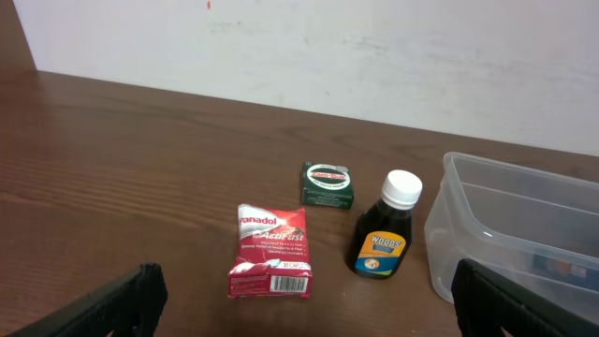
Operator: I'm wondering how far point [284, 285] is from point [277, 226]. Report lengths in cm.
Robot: about 5.4cm
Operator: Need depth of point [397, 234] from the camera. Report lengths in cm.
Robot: about 25.9cm
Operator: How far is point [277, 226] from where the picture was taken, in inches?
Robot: about 11.3in
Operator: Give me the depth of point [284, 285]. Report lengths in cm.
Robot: about 25.9cm
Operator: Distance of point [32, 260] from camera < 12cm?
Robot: no
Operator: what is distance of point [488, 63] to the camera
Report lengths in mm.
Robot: about 536mm
